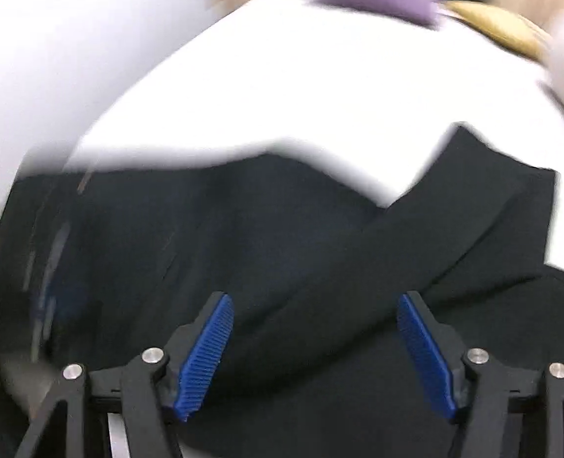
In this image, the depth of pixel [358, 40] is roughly fifty-six centimetres.
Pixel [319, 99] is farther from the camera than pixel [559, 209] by fourteen centimetres.
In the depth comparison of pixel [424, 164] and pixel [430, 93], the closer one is pixel [424, 164].
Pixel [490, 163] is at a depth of thirty-one centimetres.
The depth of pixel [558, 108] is forty-two centimetres.
